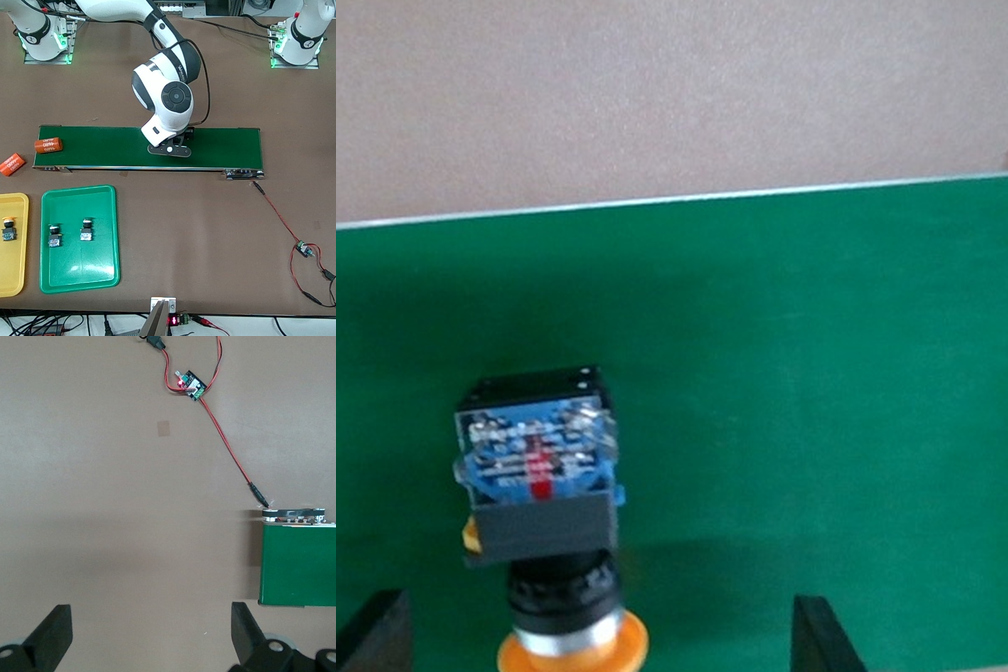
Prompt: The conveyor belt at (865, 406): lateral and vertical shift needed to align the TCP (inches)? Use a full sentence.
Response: The gripper is lined up with the conveyor belt at (865, 406) once it moves 2.8 inches to the right and 1.9 inches up.

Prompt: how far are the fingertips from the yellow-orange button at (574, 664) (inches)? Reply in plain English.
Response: Distance from the fingertips to the yellow-orange button at (574, 664): 0.6 inches.

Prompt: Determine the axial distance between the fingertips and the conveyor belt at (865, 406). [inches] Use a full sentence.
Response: The remaining forward travel before the fingers are even with the conveyor belt at (865, 406) is 0.8 inches.

